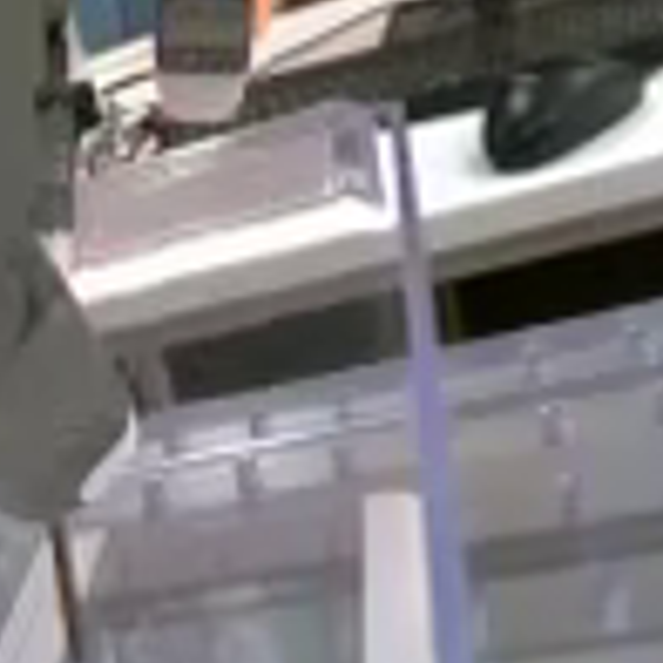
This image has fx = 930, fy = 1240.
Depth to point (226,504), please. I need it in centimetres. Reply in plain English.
Point (226,504) lies at roughly 23.6 cm from the camera.
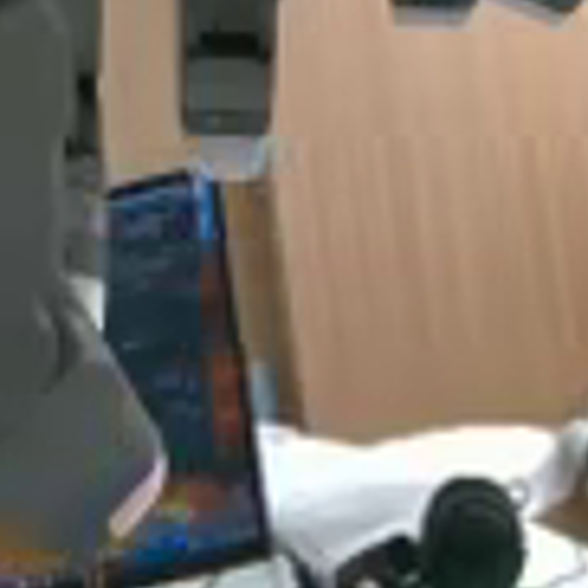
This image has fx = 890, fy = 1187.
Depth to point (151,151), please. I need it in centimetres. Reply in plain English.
Point (151,151) lies at roughly 260.9 cm from the camera.
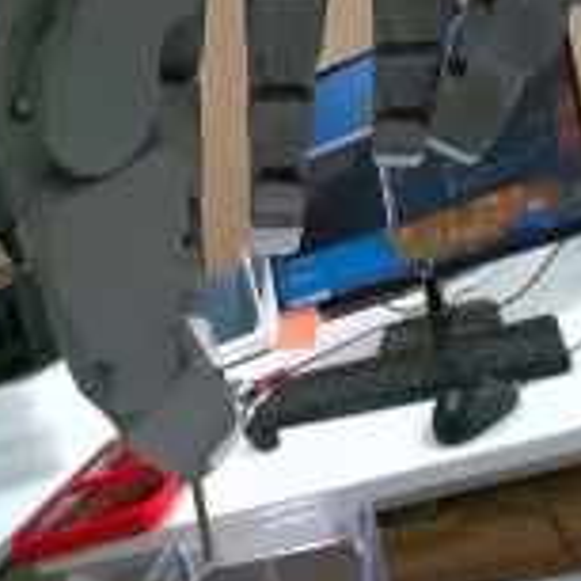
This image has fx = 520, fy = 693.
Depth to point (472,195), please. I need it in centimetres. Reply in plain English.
Point (472,195) lies at roughly 87.2 cm from the camera.
